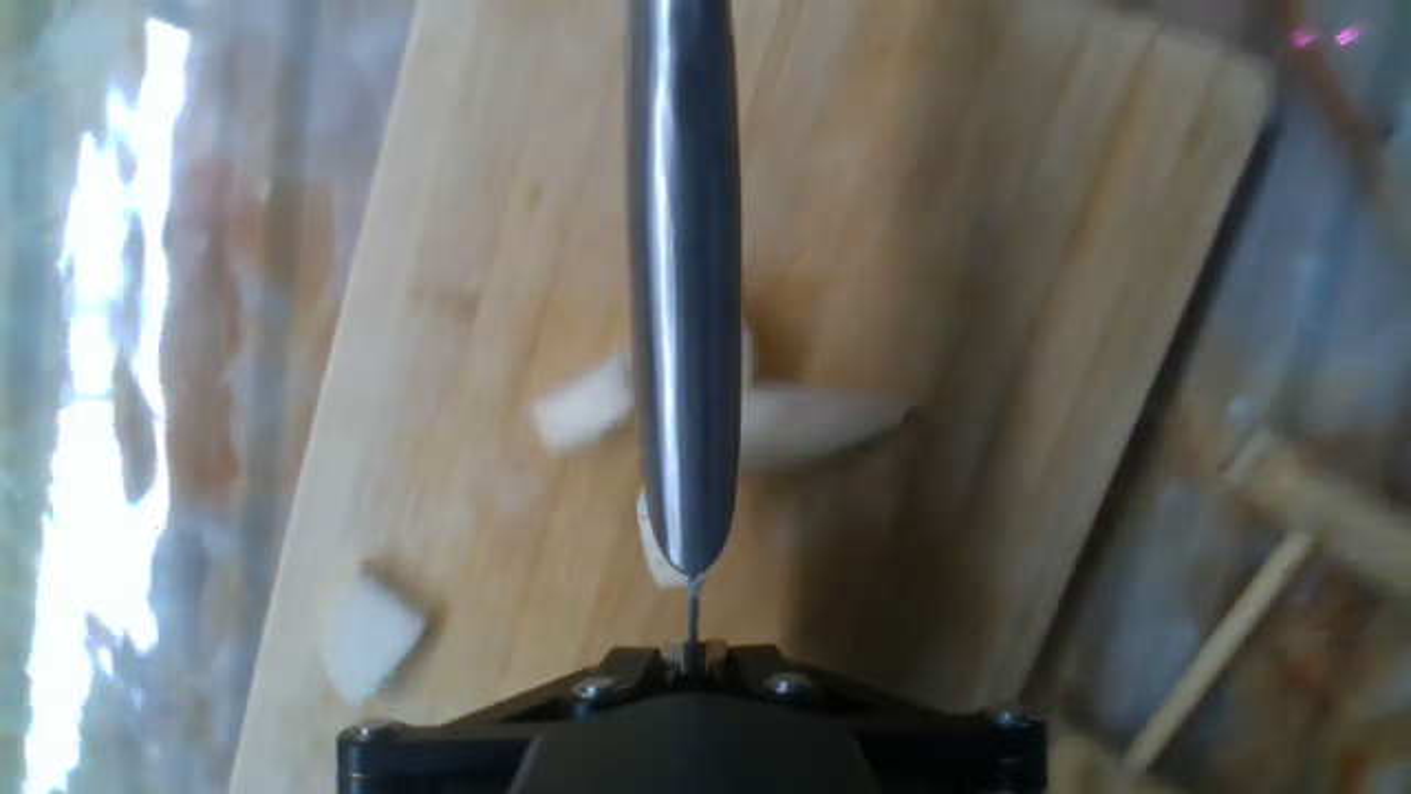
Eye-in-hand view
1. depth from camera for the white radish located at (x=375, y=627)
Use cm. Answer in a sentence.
From where the picture was taken, the white radish located at (x=375, y=627) is about 30.4 cm away.
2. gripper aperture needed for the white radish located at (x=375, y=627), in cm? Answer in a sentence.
The span of the white radish located at (x=375, y=627) from edge to edge is 2.5 cm.
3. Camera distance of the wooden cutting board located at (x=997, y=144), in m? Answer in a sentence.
The wooden cutting board located at (x=997, y=144) lies at roughly 0.283 m from the camera.
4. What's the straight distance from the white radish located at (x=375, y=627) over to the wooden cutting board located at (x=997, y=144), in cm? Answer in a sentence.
A straight line from the white radish located at (x=375, y=627) to the wooden cutting board located at (x=997, y=144) would be 23.2 cm long.
